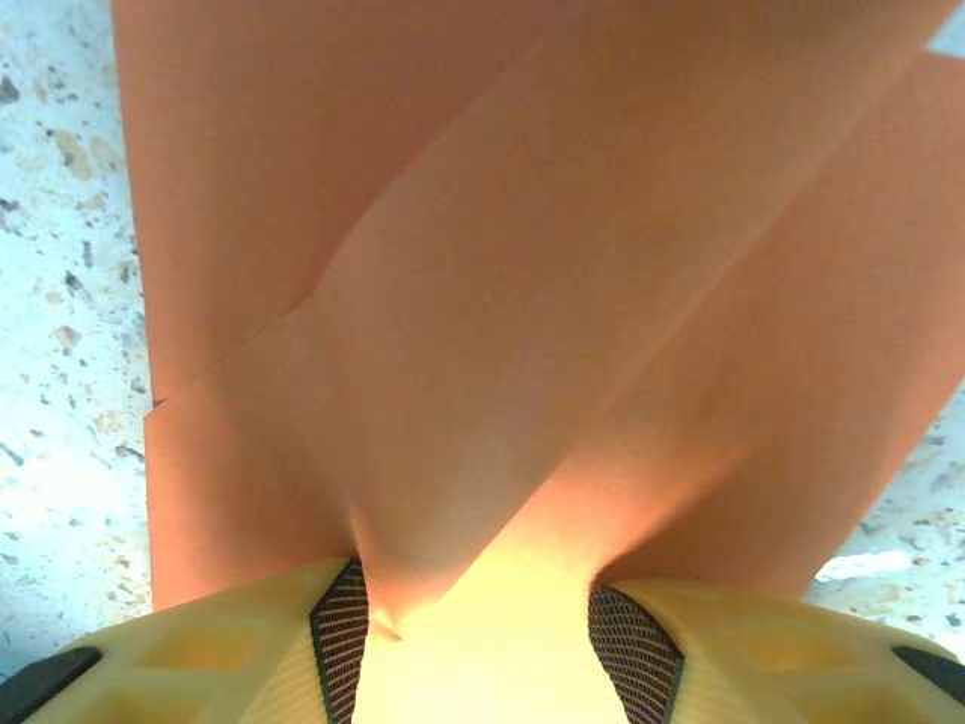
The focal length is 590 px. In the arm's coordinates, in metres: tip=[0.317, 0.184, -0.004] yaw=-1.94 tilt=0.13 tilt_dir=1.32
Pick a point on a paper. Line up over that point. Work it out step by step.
Paper: at (528, 302)
Going straight down, the gripper lands at: (493, 587)
Gap right in the image ≈ 0.005 m
Gap up in the image ≈ 0.049 m
Image right, in the arm's axes = (cos(yaw), sin(yaw)) = (cos(-1.94), sin(-1.94)) = (-0.361, -0.933)
Image up, in the arm's axes = (-sin(yaw), cos(yaw)) = (0.933, -0.361)
Move = gap right × image right + gap up × image up = 0.005 × (-0.361, -0.933) + 0.049 × (0.933, -0.361) = (0.044, -0.022) m
Target = tip + move = (0.317, 0.184) + (0.044, -0.022) = (0.361, 0.162) m
Length of the move = √(0.044² + (-0.022)²) = 0.049 m
Lined up before the move (within 0.02 m)? 0.049 ≥ 0.02, so no
